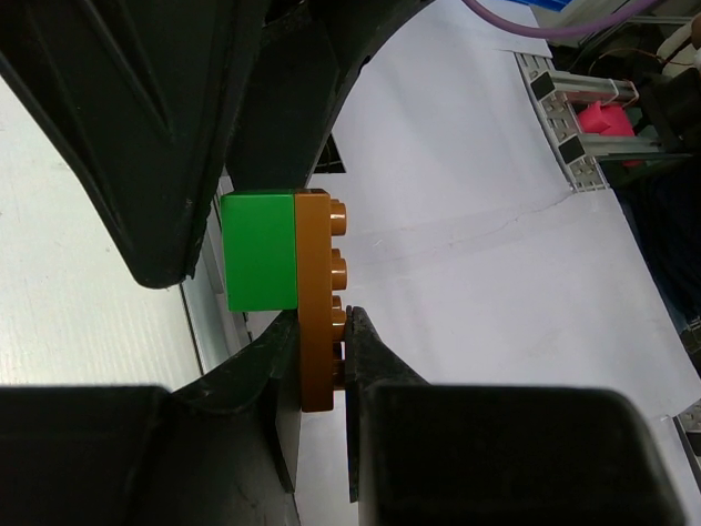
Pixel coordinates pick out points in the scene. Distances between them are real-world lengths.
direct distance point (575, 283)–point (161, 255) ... 552 millimetres
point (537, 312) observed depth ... 494 millimetres
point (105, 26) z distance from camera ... 86 millimetres
